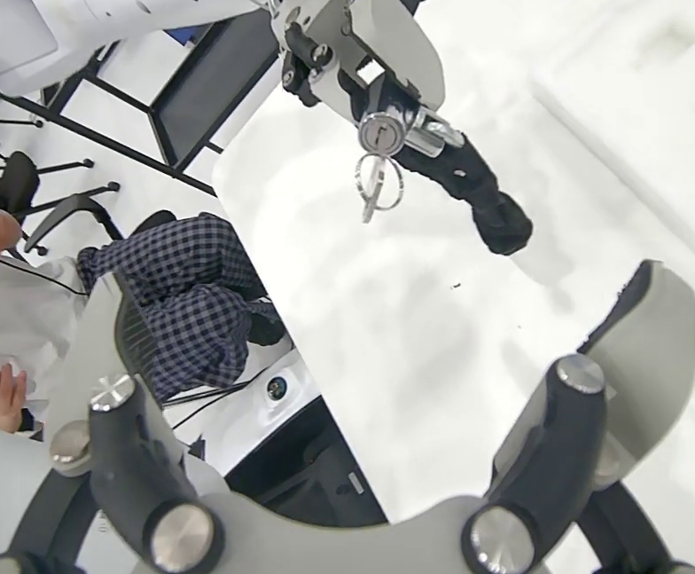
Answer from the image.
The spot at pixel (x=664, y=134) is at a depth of 34.9 cm.
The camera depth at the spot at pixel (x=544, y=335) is 40.6 cm.
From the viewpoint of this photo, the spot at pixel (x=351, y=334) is 52.7 cm away.
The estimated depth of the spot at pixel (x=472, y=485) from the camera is 42.2 cm.
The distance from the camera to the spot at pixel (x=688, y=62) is 34.2 cm.
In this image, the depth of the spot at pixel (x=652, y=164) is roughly 35.0 cm.
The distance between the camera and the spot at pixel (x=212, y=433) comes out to 97.3 cm.
